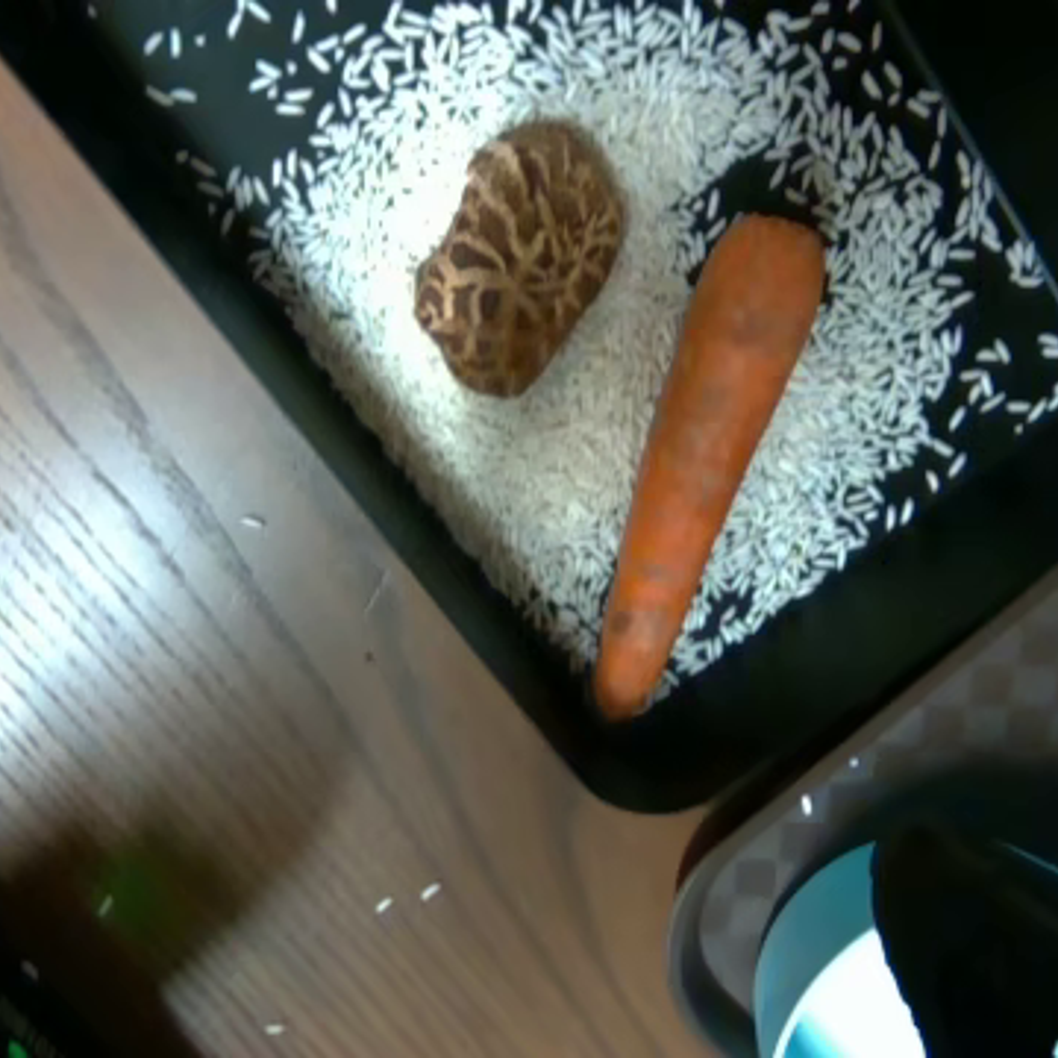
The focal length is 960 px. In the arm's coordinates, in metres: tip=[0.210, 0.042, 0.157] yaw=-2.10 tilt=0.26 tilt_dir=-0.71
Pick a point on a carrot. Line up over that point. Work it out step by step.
Carrot: pixel (762, 277)
Going straight down, the gripper lands at: (396, 547)
Gap right in the image: about 0.082 m
Gap up in the image: about 0.065 m
Image right, in the arm's axes = (cos(yaw), sin(yaw)) = (cos(-2.10), sin(-2.10)) = (-0.505, -0.863)
Image up, in the arm's axes = (-sin(yaw), cos(yaw)) = (0.863, -0.505)
Move = gap right * image right + gap up * image up = 0.082 * (-0.505, -0.863) + 0.065 * (0.863, -0.505) = (0.015, -0.104) m
Goal = tip + move = (0.210, 0.042) + (0.015, -0.104) = (0.225, -0.062) m
Distance to move = sqrt(0.015^2 + (-0.104)^2) = 0.105 m
Already lined up (within 0.02 m)? 0.105 >= 0.02, so no
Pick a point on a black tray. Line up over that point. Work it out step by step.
Black tray: pixel (1012, 57)
Going straight down, the gripper lands at: (396, 547)
Gap right in the image: about 0.139 m
Gap up in the image: about 0.116 m
Image right, in the arm's axes = (cos(yaw), sin(yaw)) = (cos(-2.10), sin(-2.10)) = (-0.505, -0.863)
Image up, in the arm's axes = (-sin(yaw), cos(yaw)) = (0.863, -0.505)
Move = gap right * image right + gap up * image up = 0.139 * (-0.505, -0.863) + 0.116 * (0.863, -0.505) = (0.030, -0.179) m
Goal = tip + move = (0.210, 0.042) + (0.030, -0.179) = (0.240, -0.137) m
Distance to move = sqrt(0.030^2 + (-0.179)^2) = 0.181 m
Already lined up (within 0.02 m)? 0.181 >= 0.02, so no
